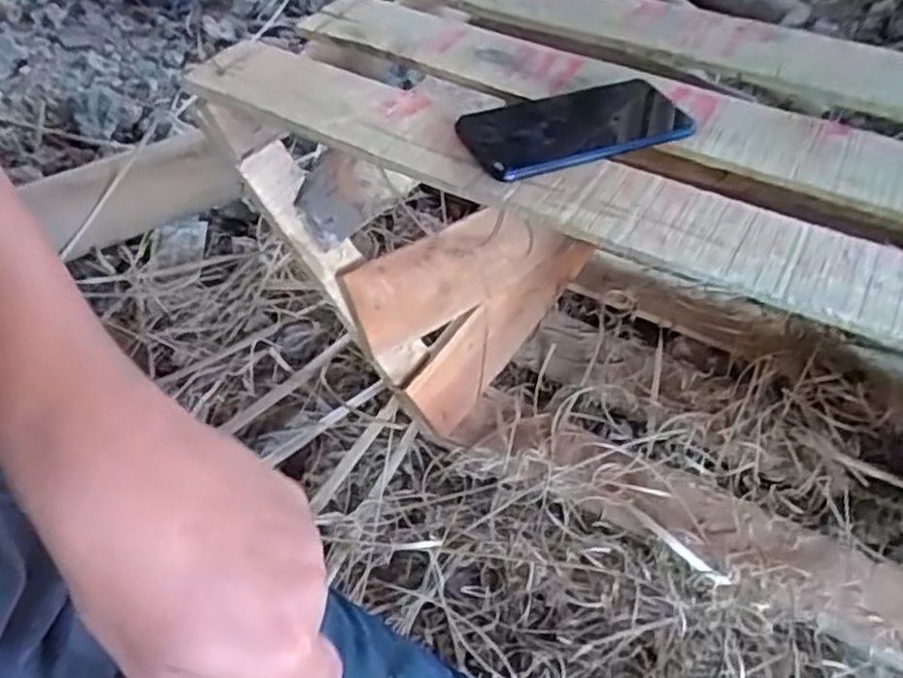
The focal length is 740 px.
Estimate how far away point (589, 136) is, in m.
0.512
